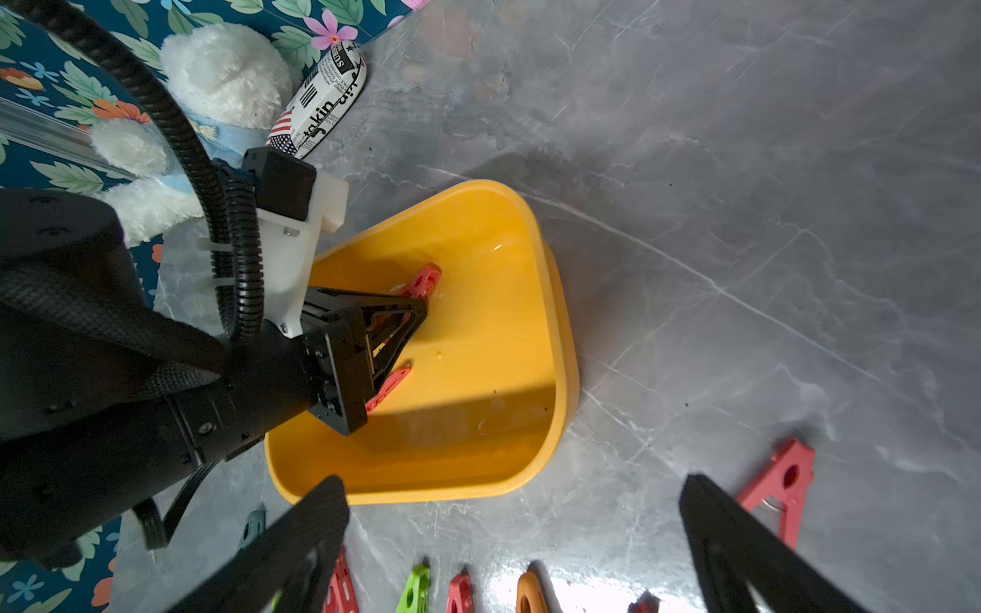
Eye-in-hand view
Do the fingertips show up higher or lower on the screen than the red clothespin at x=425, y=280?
Lower
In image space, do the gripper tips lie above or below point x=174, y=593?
Above
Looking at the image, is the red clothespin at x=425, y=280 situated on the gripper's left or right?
Left
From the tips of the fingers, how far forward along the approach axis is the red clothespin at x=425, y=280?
Approximately 18.6cm
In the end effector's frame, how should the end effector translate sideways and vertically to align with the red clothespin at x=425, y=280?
6.3cm left, then 2.1cm down
